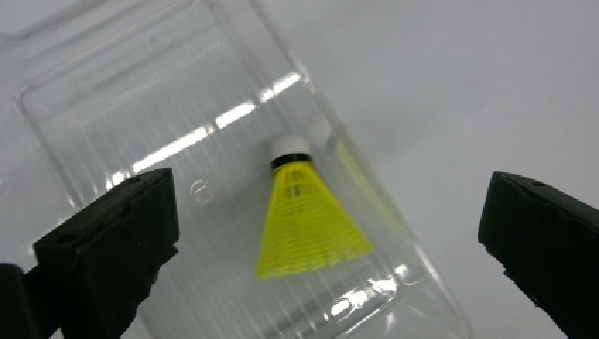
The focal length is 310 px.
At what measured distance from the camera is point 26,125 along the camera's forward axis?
20.3 cm

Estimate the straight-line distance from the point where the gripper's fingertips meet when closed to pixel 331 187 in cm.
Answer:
9.3

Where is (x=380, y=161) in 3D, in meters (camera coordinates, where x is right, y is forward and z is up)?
(0.055, 0.209, 0.006)

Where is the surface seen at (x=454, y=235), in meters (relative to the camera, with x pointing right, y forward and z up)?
(0.104, 0.206, -0.044)

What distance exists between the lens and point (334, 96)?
212mm

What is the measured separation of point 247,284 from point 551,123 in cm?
23.9

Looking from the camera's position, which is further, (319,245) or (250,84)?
(250,84)

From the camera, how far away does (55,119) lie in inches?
8.00

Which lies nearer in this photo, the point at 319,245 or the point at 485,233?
the point at 485,233

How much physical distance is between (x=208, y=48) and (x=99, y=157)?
10.3 centimetres

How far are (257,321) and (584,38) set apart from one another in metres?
0.305

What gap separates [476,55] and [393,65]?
6.2cm

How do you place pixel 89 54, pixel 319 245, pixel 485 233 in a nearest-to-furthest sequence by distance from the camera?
pixel 485 233 < pixel 319 245 < pixel 89 54

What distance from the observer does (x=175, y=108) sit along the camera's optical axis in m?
0.207

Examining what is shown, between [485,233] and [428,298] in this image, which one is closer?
[485,233]

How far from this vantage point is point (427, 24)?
220mm

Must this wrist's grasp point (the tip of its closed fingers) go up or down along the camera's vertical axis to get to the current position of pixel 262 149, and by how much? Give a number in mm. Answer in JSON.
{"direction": "up", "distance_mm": 21}

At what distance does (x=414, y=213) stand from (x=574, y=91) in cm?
14.9

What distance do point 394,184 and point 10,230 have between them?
0.252 meters

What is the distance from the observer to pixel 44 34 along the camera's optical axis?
209mm

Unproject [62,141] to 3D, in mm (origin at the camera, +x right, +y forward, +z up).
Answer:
(-157, 202, 19)

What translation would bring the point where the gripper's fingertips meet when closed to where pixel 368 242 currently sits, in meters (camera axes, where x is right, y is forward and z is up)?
(0.033, 0.079, -0.038)

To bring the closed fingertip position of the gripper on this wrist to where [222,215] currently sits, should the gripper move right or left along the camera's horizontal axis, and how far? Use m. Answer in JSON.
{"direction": "left", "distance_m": 0.060}

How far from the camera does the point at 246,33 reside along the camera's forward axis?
0.703ft

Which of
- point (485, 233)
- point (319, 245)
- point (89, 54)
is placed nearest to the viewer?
point (485, 233)

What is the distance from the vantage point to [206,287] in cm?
19.6

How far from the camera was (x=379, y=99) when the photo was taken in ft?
0.699
